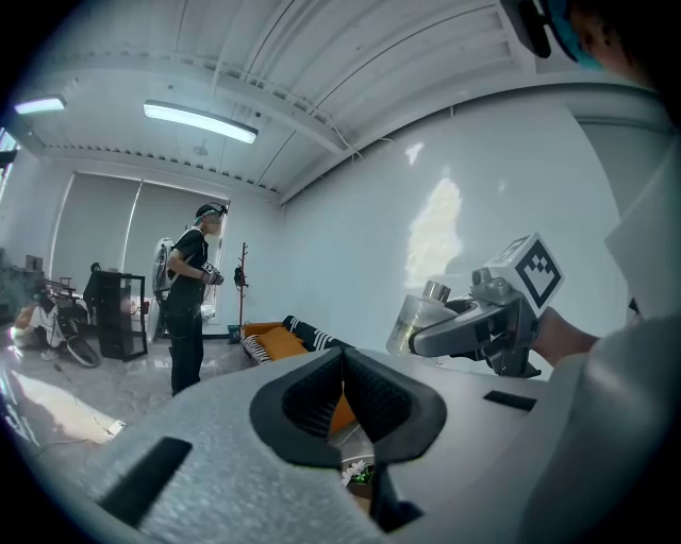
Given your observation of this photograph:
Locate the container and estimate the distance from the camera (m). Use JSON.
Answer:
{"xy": [420, 317], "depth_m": 0.157}

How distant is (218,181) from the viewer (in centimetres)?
226.3

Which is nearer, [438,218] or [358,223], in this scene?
[438,218]

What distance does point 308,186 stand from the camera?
8.498 feet

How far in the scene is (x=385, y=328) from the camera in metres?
1.23

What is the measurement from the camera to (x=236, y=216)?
2.66m

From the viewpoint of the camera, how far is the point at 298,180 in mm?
2535

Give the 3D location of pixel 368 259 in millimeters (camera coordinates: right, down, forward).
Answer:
(259, -91, 1447)

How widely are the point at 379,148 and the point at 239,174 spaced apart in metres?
2.43

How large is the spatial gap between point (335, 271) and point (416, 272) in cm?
90.1

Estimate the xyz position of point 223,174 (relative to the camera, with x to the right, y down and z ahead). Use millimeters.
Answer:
(-2125, -1742, 2297)

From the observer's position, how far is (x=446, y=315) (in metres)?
0.15

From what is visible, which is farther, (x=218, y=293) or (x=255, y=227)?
(x=255, y=227)

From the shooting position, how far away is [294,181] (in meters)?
2.62

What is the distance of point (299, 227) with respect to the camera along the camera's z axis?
2.57 m

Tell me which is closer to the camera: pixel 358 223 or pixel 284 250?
pixel 358 223

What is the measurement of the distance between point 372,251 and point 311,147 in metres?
1.63

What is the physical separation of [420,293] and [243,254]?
2.60m
